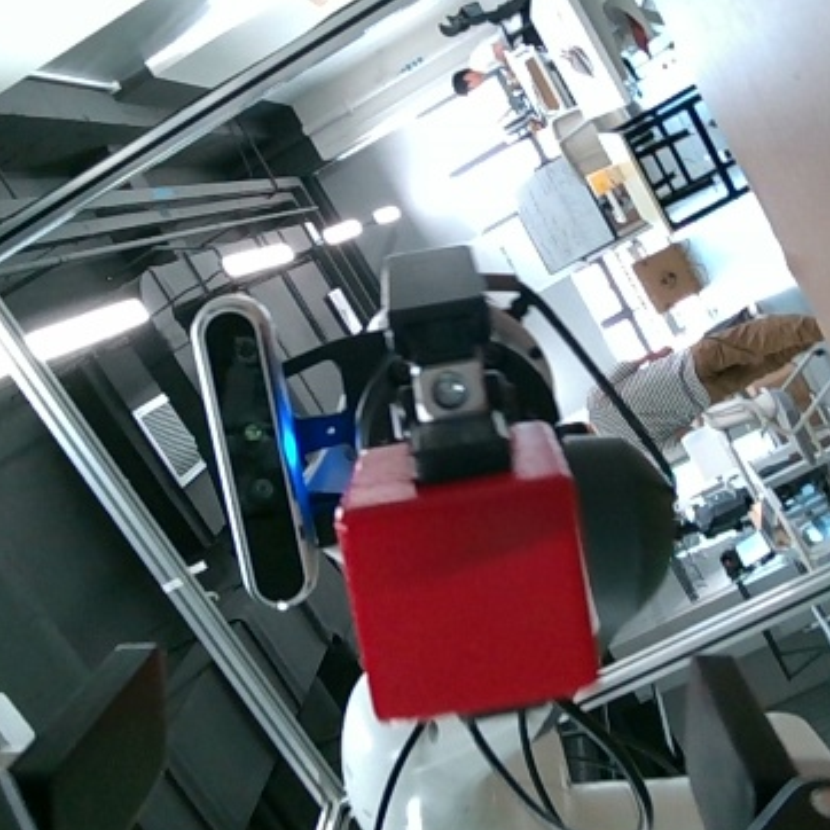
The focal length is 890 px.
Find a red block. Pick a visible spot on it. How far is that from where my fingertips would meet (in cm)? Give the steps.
Where the fingertips would meet: at (435, 672), depth ≈ 16.4 cm
Red block: at (466, 569), depth ≈ 20.1 cm
Forward = object depth - fingertip depth = 20.1 - 16.4 = 3.7 cm
Right of the fingertips ≈ 0.5 cm
Down from the fingertips ≈ -1.0 cm
Distance = √(forward² + right² + down²) = √(3.7² + 0.5² + (-1.0)²) = 3.9 cm
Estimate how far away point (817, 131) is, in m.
0.908
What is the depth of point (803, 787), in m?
0.109
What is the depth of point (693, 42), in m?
1.217
